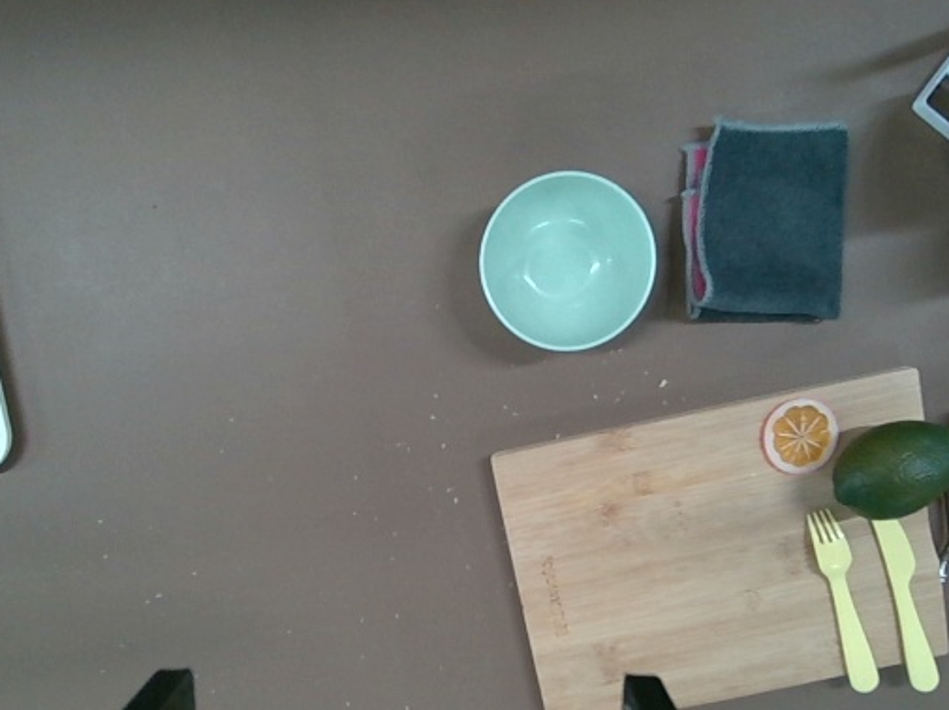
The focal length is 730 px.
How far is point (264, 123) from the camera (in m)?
0.532
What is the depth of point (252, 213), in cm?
54.3
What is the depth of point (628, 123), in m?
0.528
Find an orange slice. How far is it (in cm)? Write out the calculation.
Location: (799, 429)
Endpoints: (763, 435), (837, 435)
Span in pixels = 837 - 763 = 74 px
Physical span ≈ 5.5 cm
Distance from the camera = focal length * physical span / span in pixels = 730 * 5.5 / 74 = 54.3 cm
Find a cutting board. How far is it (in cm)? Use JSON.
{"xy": [660, 551], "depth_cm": 56.5}
